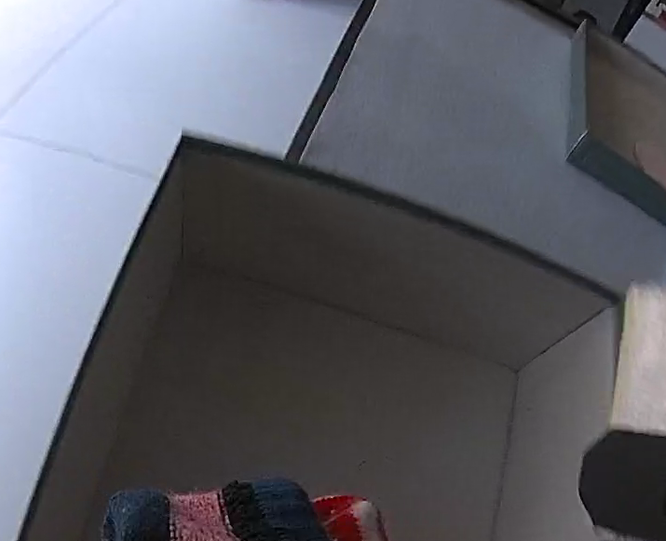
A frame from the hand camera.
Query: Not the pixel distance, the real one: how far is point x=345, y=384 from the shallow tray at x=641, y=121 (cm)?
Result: 42.1
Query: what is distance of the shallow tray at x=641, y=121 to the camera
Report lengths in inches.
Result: 19.4
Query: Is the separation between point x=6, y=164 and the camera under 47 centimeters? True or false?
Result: False.
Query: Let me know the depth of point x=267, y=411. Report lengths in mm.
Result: 263
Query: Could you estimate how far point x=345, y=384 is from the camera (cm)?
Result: 28.1
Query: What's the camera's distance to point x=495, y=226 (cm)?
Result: 37.2
